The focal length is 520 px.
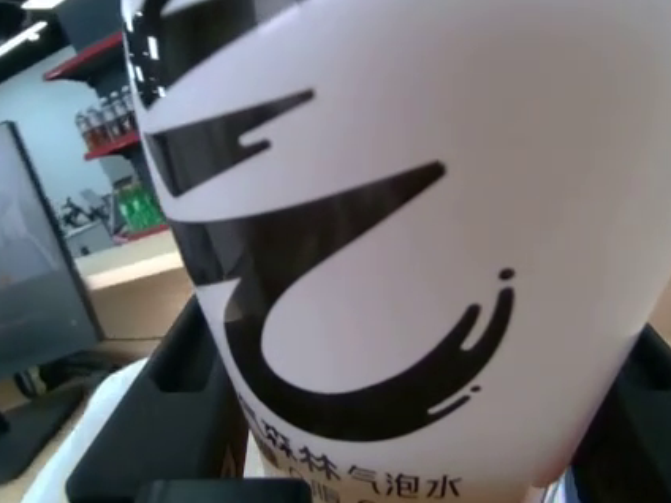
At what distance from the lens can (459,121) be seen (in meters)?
0.048

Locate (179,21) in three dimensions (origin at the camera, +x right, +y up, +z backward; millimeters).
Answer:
(-15, 22, -51)

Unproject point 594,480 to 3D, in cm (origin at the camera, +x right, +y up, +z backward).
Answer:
(4.2, -3.8, -8.2)

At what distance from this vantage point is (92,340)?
25.55 inches

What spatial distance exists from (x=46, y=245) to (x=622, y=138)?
701 mm

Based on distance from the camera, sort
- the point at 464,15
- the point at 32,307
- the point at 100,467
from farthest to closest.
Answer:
the point at 32,307 → the point at 100,467 → the point at 464,15

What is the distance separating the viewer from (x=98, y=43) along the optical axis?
201.6 centimetres

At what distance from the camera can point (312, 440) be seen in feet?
0.237

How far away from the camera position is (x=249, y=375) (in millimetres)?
71

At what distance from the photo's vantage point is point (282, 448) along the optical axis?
0.254ft

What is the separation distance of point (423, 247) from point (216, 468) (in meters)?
0.046

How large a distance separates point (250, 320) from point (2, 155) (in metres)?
0.699

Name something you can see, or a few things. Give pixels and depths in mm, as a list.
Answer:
- bottle (442, 242): 53 mm

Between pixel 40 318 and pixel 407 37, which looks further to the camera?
pixel 40 318

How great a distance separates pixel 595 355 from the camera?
0.209ft

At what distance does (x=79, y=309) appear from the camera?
0.645 metres

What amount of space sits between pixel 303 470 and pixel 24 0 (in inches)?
187.37
